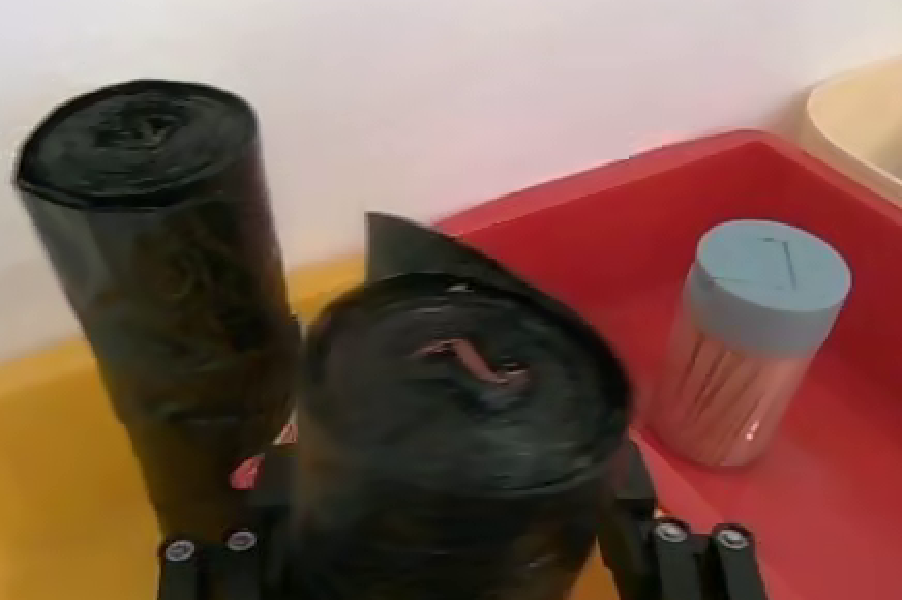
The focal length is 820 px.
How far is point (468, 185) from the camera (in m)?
0.310
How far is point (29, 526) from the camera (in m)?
0.275
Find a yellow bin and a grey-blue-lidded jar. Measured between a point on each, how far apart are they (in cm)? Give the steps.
Yellow bin: at (19, 526), depth ≈ 27.3 cm
Grey-blue-lidded jar: at (768, 286), depth ≈ 27.1 cm
Difference in the image plane ≈ 26.4 cm
Depth difference = 27.3 − 27.1 = 0.2 cm
Total distance = √(difference in the image plane² + depth difference²) = √(26.4² + 0.2²) = 26.4 cm
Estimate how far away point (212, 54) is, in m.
0.229
